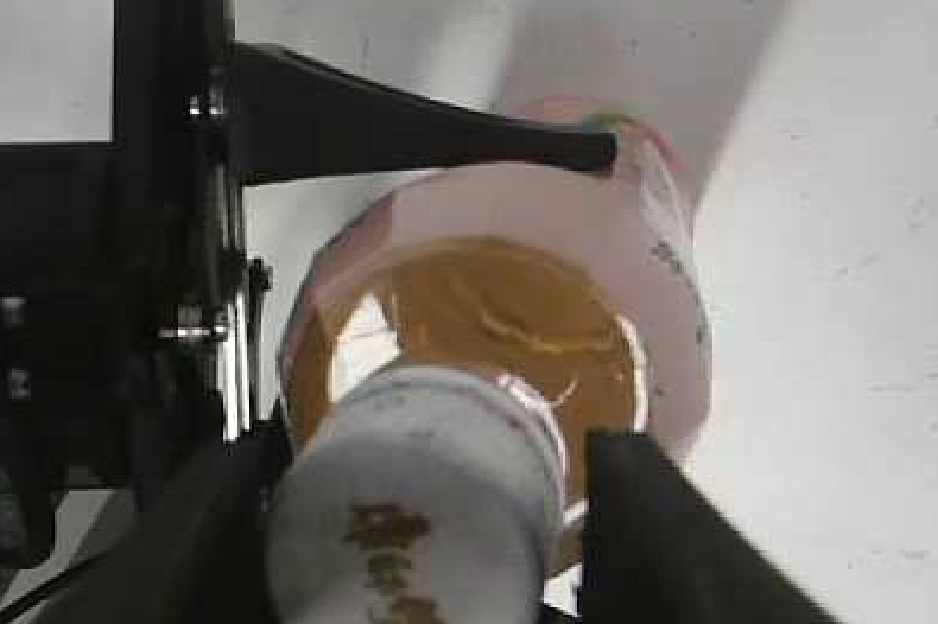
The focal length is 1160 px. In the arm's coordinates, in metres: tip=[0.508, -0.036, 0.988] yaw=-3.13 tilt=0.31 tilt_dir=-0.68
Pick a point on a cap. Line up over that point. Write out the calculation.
Cap: pixel (409, 549)
Going straight down, the gripper lands at: (424, 523)
Error right in the picture ≈ 0.001 m
Error up in the picture ≈ 0.001 m
Picture right, in the arm's axes = (cos(yaw), sin(yaw)) = (cos(-3.13), sin(-3.13)) = (-1.000, -0.012)
Picture up, in the arm's axes = (-sin(yaw), cos(yaw)) = (0.012, -1.000)
Move = error right × picture right + error up × picture up = 0.001 × (-1.000, -0.012) + 0.001 × (0.012, -1.000) = (-0.001, -0.001) m
Goal = tip + move = (0.508, -0.036) + (-0.001, -0.001) = (0.507, -0.037) m
Distance to move = √((-0.001)² + (-0.001)²) = 0.001 m
Lined up before moving (within 0.02 m)? 0.001 < 0.02, so yes
